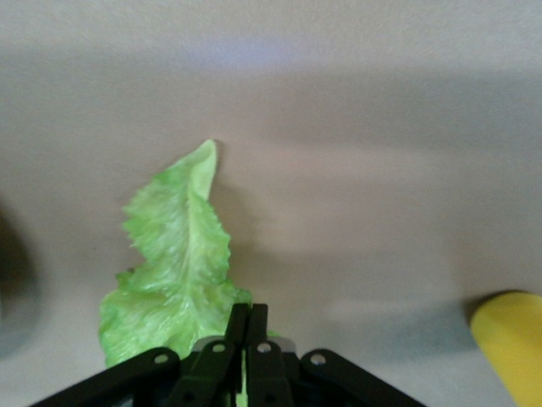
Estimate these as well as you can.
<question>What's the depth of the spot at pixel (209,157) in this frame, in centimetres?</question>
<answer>15.4 centimetres</answer>
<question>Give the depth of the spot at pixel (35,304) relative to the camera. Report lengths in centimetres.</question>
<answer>20.3 centimetres</answer>
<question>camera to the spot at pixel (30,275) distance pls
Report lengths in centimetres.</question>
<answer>19.3 centimetres</answer>
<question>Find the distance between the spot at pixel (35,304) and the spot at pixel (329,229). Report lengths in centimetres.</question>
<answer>18.7 centimetres</answer>
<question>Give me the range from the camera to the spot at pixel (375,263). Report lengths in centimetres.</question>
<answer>17.9 centimetres</answer>
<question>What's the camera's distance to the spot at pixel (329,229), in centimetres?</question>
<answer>17.1 centimetres</answer>
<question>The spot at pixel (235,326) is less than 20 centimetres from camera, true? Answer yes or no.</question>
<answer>yes</answer>
